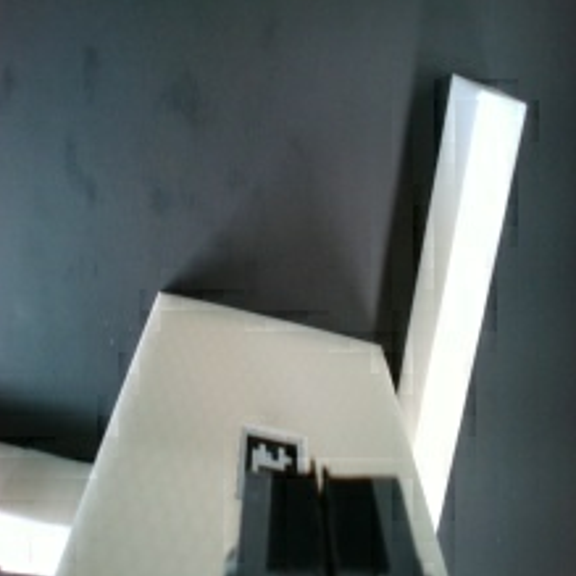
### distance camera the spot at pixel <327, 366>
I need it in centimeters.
20

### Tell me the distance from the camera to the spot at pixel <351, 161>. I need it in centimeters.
20

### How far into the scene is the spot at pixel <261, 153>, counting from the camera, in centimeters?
20

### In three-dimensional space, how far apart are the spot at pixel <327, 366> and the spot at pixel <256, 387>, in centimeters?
4

